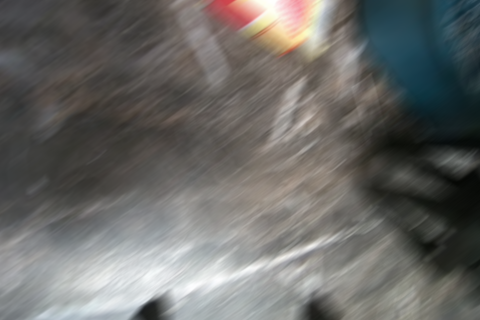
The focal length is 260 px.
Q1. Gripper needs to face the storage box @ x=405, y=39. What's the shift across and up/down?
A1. Right 0.116 m, up 0.079 m

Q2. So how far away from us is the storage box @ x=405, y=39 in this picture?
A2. 0.178 m

